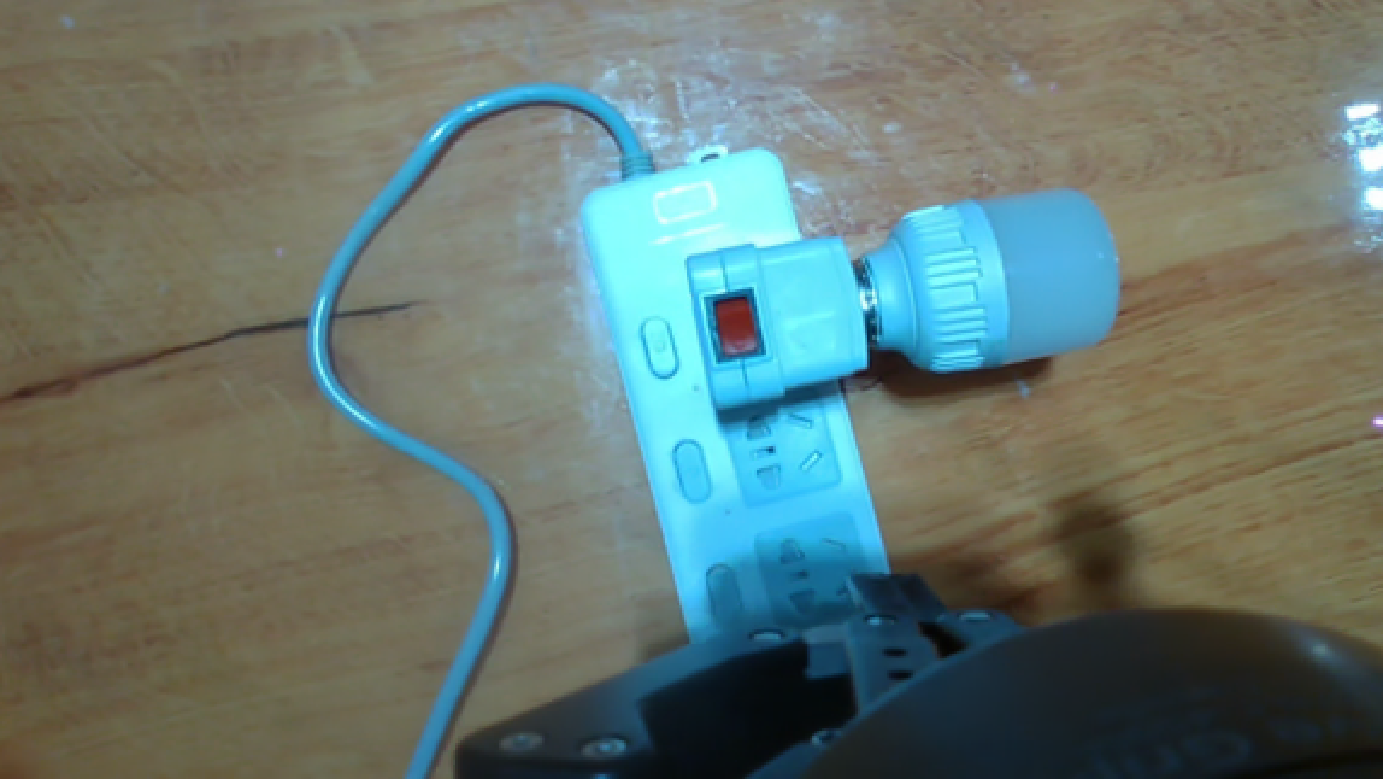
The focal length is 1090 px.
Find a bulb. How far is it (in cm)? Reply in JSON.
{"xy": [989, 283], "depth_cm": 29.8}
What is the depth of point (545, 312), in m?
0.392
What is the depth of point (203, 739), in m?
0.386
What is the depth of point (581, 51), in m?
0.395
